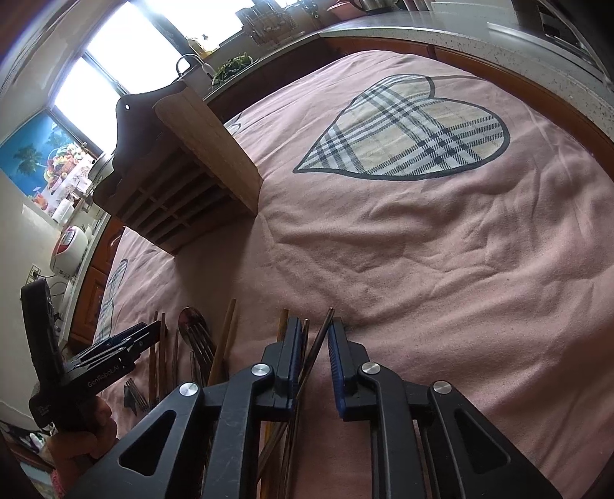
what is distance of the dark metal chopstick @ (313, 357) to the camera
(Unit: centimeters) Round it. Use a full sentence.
The range from the camera to the dark metal chopstick @ (313, 357) is 12 cm.
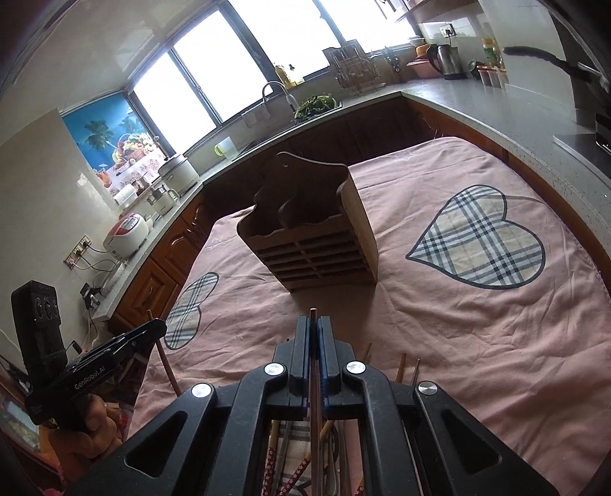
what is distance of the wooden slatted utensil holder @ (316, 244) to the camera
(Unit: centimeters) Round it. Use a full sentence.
The range from the camera to the wooden slatted utensil holder @ (316, 244) is 28 cm.
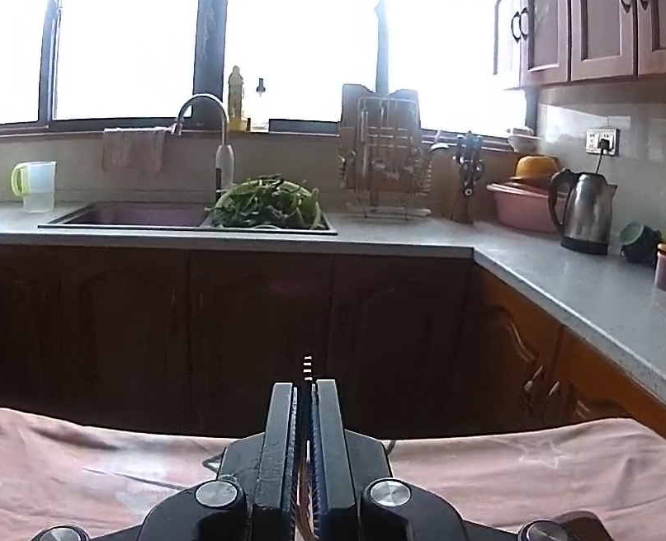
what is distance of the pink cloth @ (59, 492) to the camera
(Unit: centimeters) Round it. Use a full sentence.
The range from the camera to the pink cloth @ (59, 492) is 37 cm.
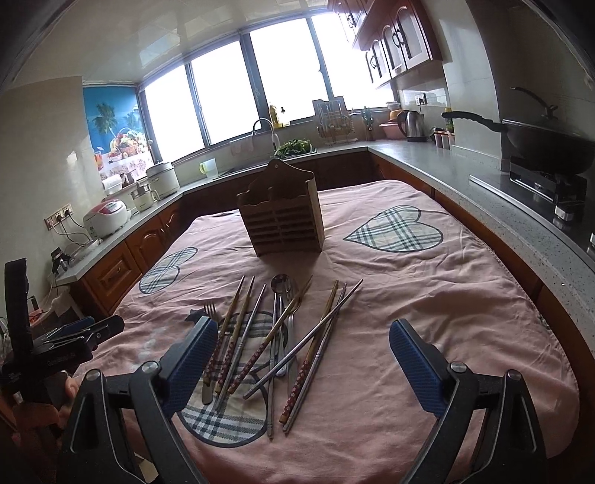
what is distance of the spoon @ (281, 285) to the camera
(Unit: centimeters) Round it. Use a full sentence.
The range from the camera to the spoon @ (281, 285) is 36 cm.
